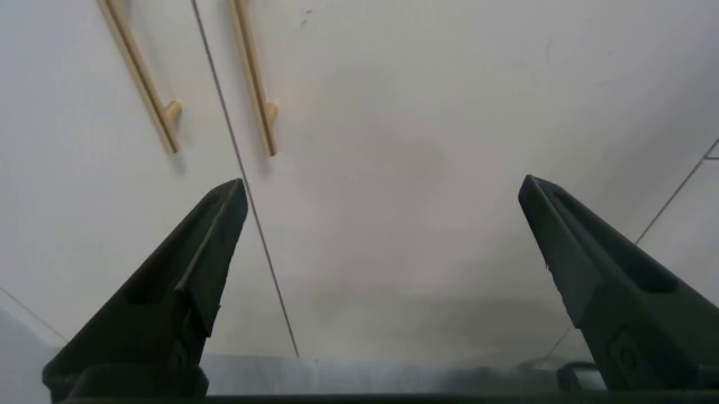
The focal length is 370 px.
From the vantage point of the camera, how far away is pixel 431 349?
1.743 feet

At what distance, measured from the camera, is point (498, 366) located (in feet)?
1.864

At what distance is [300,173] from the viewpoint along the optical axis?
0.296m

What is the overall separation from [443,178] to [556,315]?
0.286 meters

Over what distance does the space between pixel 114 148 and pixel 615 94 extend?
36.9cm

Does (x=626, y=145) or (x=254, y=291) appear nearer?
(x=626, y=145)

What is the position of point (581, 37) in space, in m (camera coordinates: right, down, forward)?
(0.132, -0.099, 0.211)

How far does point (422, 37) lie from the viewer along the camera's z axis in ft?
0.708

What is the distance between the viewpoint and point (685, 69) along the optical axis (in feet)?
0.728

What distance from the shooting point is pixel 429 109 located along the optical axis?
25.0cm

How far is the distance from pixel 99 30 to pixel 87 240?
0.244 meters

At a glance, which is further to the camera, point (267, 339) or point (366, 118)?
point (267, 339)

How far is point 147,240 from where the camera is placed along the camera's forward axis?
370mm

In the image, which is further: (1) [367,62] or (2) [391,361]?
(2) [391,361]

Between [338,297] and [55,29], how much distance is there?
34.8cm

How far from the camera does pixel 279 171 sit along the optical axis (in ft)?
0.967

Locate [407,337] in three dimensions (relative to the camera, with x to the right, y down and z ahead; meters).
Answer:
(0.069, 0.185, 0.504)

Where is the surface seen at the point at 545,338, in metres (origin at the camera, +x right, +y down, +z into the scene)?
(0.257, 0.184, 0.491)

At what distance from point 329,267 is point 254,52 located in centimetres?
23.4

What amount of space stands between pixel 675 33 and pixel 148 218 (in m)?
0.424

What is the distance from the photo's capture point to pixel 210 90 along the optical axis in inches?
9.71

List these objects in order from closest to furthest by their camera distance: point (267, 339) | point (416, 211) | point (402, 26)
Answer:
point (402, 26)
point (416, 211)
point (267, 339)

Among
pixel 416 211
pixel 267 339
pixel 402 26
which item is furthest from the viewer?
pixel 267 339
